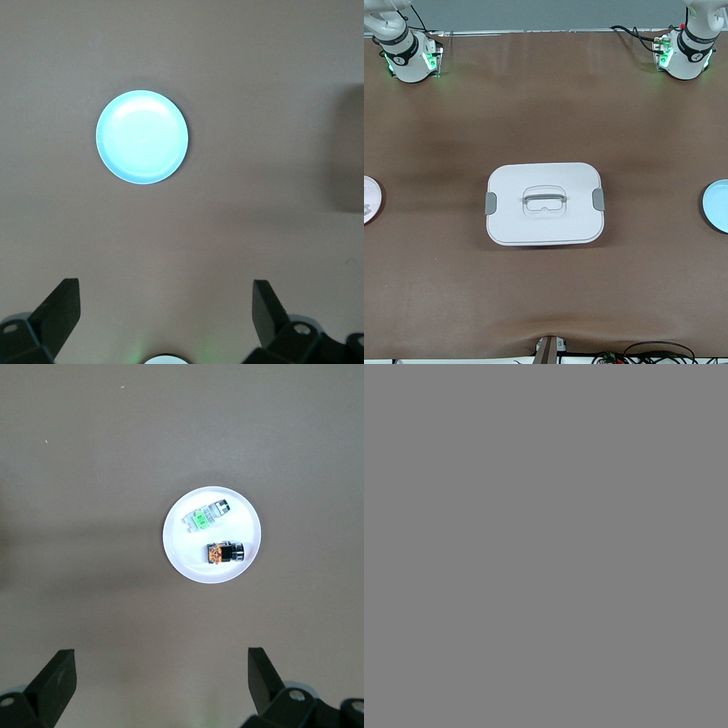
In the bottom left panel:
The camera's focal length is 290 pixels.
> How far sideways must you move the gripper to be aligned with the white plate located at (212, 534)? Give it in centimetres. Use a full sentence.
The sideways correction needed to align the end effector with the white plate located at (212, 534) is 7.6 centimetres right.
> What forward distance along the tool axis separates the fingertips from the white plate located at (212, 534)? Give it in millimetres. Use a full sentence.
In the gripper's forward direction, the gap from the tips to the white plate located at (212, 534) measures 406 millimetres.
